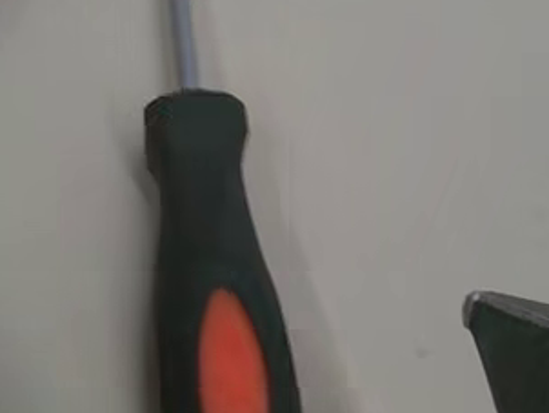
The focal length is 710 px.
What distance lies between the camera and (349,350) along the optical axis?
0.449ft

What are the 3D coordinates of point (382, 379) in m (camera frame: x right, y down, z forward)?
(0.019, 0.032, 0.135)

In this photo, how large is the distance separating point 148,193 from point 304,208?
0.105 feet

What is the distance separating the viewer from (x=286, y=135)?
156 mm

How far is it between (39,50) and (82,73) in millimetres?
12

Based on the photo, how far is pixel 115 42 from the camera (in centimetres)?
16.0

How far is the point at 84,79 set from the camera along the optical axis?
0.506 feet

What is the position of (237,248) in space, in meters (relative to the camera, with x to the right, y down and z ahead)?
(-0.007, 0.007, 0.126)

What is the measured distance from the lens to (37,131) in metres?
0.147

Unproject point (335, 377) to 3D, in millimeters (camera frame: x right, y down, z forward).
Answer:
(11, 32, 134)

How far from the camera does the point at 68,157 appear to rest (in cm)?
14.5

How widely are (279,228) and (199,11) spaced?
0.056m

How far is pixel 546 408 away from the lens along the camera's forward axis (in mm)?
85

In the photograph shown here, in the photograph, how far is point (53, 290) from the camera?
0.431 ft

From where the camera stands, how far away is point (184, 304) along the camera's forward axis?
0.120 metres

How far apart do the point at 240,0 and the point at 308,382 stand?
0.090m

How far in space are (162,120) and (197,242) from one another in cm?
2.6
